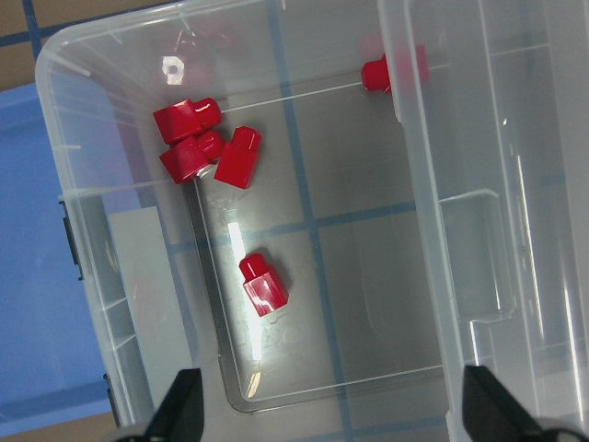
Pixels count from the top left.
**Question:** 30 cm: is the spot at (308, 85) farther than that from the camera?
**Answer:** yep

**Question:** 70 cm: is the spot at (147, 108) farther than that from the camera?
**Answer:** nope

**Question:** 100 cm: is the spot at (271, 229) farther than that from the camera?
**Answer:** nope

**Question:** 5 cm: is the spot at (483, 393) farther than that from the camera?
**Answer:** yep

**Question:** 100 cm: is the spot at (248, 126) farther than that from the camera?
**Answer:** nope

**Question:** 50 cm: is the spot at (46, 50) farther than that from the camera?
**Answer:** nope

